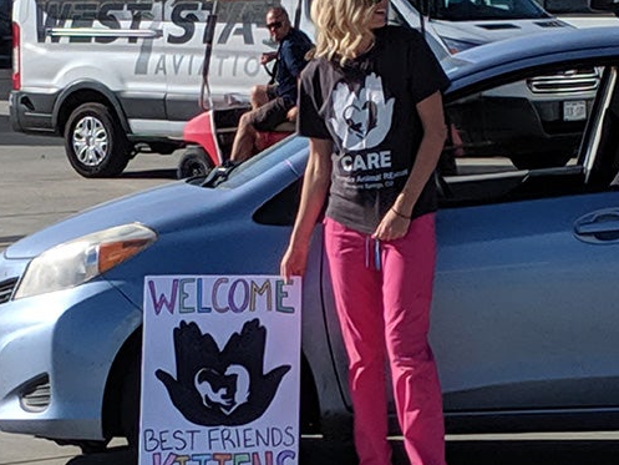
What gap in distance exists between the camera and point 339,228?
18.2 feet

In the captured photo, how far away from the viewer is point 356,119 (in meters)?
5.48

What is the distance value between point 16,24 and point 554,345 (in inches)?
480

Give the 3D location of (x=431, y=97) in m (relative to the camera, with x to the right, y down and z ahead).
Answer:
(0.40, -0.44, 5.42)

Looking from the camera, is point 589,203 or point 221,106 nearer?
point 589,203

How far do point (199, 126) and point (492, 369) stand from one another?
813 cm

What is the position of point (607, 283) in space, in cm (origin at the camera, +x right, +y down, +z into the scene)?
(101, 17, 566)

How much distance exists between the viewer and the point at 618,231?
18.7 ft

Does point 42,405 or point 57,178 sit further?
point 57,178

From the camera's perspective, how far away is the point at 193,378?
5791 millimetres

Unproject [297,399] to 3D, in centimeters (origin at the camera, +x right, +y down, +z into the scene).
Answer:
(-4, 57, 575)

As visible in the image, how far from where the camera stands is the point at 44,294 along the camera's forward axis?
5.94m

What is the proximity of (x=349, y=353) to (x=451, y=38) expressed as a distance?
972 cm

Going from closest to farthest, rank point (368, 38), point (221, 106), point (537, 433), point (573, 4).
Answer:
point (368, 38) → point (537, 433) → point (221, 106) → point (573, 4)

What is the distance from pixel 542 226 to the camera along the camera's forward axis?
572 cm

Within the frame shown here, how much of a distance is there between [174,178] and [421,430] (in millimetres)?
11382

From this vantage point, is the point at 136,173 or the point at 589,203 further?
the point at 136,173

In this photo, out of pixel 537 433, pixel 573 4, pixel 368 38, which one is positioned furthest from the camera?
pixel 573 4

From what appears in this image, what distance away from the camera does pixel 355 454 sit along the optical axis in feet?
21.7

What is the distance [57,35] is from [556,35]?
1115 centimetres

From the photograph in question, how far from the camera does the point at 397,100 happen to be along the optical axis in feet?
17.8

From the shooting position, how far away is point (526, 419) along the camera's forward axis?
578cm

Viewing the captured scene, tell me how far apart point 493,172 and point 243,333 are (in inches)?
41.4
